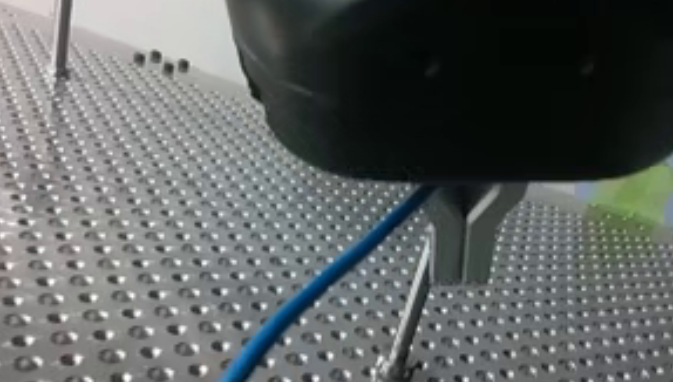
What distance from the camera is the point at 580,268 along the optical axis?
1.603ft

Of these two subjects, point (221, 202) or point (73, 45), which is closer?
point (221, 202)

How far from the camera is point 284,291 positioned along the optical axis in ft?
1.165

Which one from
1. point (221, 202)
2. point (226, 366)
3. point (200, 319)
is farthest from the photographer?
point (221, 202)

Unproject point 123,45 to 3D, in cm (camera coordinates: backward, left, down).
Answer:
(-74.5, 21.0, -14.3)

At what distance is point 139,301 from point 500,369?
0.169 m

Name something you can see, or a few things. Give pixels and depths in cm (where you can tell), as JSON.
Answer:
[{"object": "blue cable", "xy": [273, 336]}, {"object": "thin post", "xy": [406, 319], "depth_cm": 29.8}]

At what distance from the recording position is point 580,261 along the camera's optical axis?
502 millimetres

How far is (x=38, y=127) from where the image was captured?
1.582 feet

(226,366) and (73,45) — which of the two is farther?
(73,45)

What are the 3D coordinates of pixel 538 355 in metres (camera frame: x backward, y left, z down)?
(-0.355, -0.104, 0.084)

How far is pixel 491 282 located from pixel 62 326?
24.6 cm

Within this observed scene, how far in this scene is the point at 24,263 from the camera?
0.326 meters

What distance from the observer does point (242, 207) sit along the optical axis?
44.1 cm

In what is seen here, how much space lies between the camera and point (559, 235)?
54.8cm

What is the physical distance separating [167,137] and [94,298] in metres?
0.228

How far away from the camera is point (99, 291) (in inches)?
12.50

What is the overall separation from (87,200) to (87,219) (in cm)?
2.3
